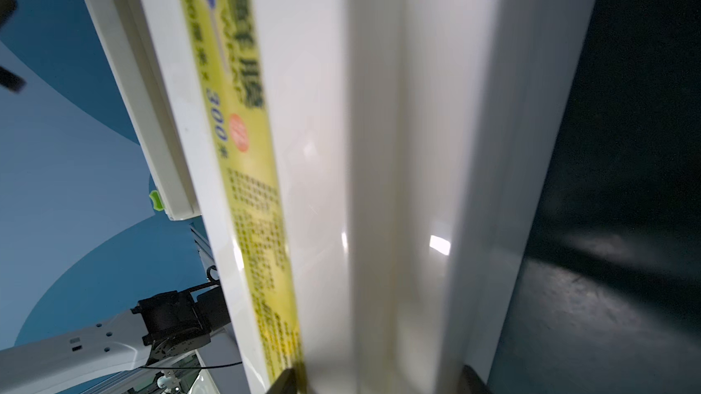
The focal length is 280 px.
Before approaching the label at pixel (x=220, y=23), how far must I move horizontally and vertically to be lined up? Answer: 31 millimeters left; 98 millimeters up
